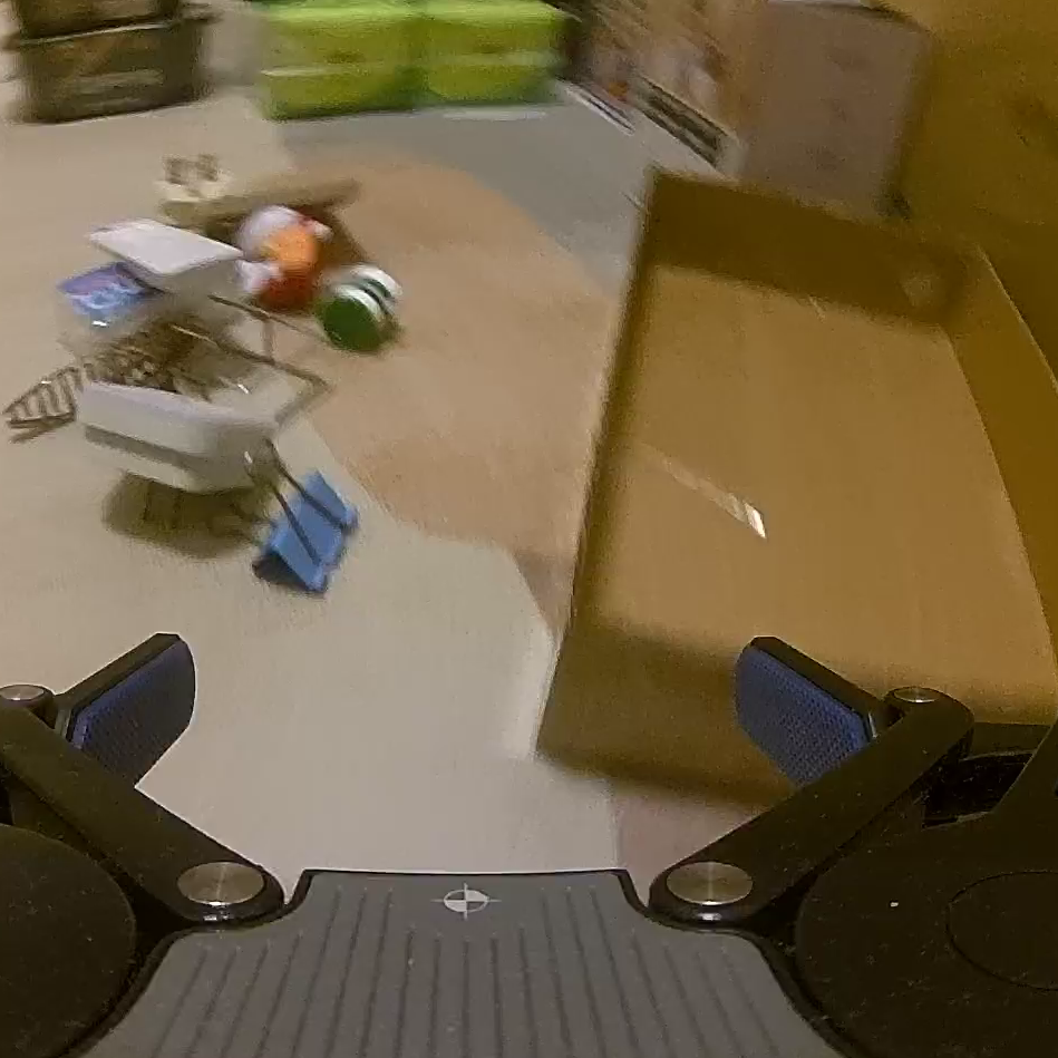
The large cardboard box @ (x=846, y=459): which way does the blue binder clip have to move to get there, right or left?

right

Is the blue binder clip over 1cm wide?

yes

